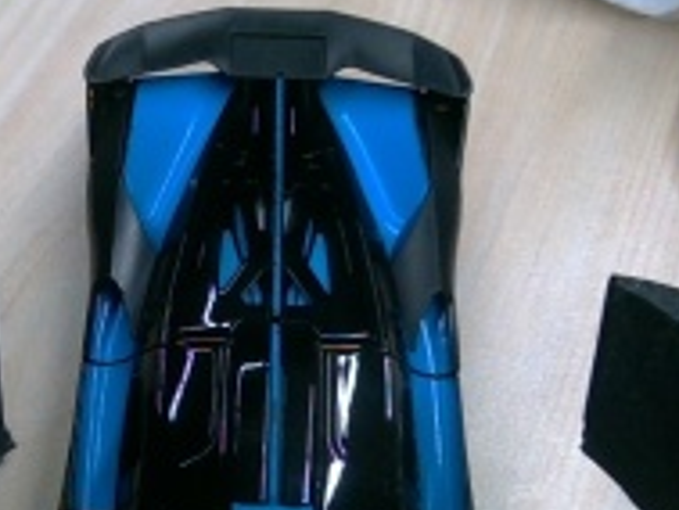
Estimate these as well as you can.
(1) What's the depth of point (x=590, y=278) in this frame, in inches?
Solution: 6.6 in
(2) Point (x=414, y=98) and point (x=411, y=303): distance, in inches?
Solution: 1.5 in
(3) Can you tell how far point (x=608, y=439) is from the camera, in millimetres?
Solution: 99 mm
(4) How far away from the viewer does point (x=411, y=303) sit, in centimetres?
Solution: 13.1 cm
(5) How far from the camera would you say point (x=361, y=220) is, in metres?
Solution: 0.133 m
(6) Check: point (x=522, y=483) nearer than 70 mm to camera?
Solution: Nope
